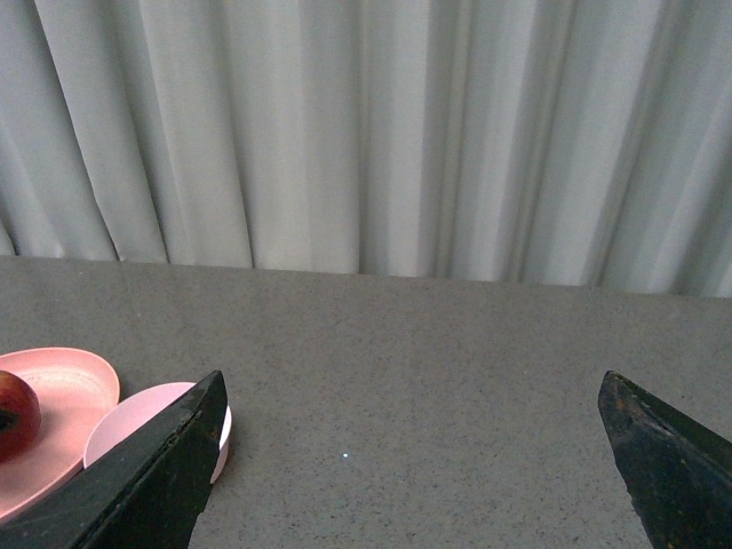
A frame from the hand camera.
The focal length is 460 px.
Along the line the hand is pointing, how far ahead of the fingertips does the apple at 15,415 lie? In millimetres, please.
208 millimeters.
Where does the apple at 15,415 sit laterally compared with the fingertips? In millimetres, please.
Left: 319 millimeters.
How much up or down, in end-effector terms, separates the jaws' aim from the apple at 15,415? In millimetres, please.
Down: 234 millimeters.
